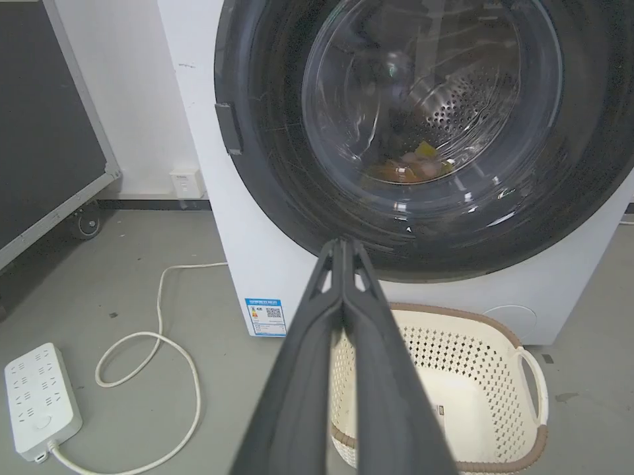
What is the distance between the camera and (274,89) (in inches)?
15.19

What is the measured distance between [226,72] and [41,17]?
864 millimetres

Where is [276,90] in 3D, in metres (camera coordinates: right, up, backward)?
(-0.048, 0.177, -0.388)

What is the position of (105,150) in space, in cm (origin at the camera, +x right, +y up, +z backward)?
(-69.4, 28.9, -110.7)

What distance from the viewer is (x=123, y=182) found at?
1205mm

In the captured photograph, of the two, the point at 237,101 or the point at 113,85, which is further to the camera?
the point at 113,85

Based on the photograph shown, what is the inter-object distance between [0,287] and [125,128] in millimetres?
585

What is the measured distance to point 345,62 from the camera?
0.388 meters

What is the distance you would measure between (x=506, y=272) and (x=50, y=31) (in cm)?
124.4

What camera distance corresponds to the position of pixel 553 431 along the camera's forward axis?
50.2 cm

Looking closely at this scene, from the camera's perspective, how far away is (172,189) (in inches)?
47.02

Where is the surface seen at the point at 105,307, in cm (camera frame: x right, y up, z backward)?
(-53.2, -17.8, -86.3)

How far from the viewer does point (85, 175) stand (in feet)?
3.399

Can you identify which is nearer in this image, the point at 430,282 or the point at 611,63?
the point at 611,63

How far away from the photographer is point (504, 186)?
425 millimetres

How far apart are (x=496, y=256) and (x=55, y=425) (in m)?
0.789

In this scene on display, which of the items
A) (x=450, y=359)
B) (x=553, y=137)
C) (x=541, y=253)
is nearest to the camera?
(x=553, y=137)

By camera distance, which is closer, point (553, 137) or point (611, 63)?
point (611, 63)

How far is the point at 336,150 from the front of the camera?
0.456 metres

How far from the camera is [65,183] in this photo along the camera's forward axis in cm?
96.8

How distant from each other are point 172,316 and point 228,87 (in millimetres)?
616

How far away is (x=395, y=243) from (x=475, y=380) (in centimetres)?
32.6

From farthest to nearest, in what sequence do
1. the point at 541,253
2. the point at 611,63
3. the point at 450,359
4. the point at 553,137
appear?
the point at 450,359 → the point at 541,253 → the point at 553,137 → the point at 611,63
